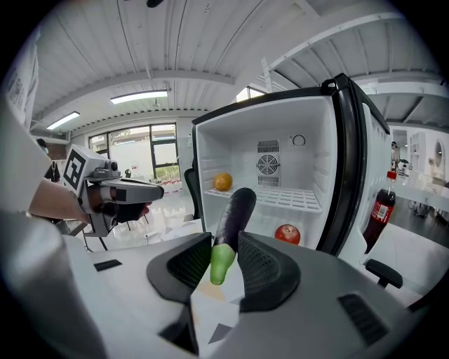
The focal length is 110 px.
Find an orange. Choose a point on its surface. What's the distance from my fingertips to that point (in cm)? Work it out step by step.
Where the fingertips would meet: at (218, 229), depth ≈ 10.7 cm
Orange: at (222, 181), depth ≈ 34.8 cm
Ahead = object depth - fingertip depth = 34.8 - 10.7 = 24.1 cm
Right of the fingertips ≈ -0.1 cm
Down from the fingertips ≈ -4.7 cm
Distance = √(ahead² + right² + down²) = √(24.1² + (-0.1)² + (-4.7)²) = 24.6 cm
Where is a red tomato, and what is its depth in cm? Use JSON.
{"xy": [287, 234], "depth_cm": 26.5}
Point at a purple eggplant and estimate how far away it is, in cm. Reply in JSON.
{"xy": [236, 211], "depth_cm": 12.3}
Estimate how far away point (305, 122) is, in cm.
24.7
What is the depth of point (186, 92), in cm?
222.1
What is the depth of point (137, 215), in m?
0.170
